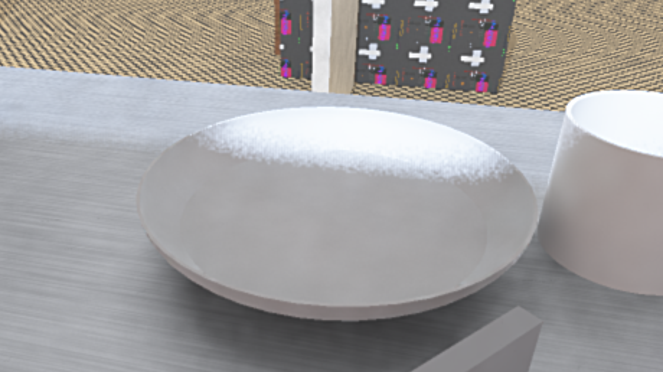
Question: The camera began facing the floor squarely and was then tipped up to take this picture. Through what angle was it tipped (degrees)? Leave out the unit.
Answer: 61

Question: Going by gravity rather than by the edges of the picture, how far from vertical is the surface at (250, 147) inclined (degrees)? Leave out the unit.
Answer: 52

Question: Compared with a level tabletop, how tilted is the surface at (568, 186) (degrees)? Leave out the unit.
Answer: 90

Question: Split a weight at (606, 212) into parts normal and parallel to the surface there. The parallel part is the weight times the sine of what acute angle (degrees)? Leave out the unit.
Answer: 89

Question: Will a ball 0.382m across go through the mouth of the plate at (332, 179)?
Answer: no

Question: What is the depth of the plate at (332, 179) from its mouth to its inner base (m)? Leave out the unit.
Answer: 0.019

